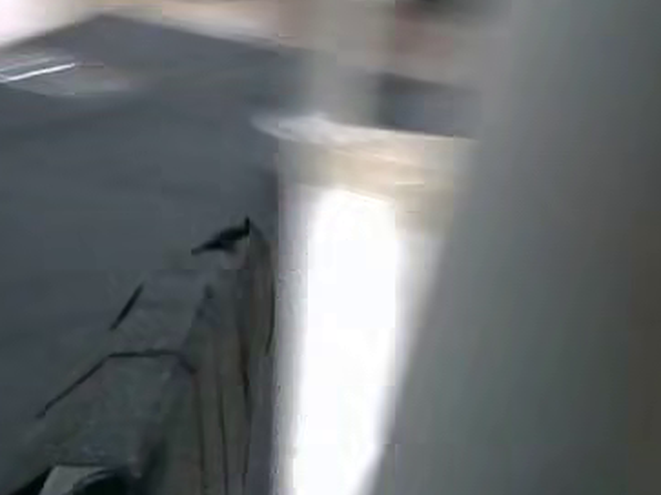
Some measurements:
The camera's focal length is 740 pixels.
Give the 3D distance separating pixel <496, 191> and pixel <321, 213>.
~43 centimeters

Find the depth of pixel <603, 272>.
~5 centimeters

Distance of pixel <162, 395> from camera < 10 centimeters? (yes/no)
yes

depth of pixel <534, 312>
~5 centimeters

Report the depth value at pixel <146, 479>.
~7 centimeters

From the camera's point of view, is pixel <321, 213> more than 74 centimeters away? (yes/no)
no

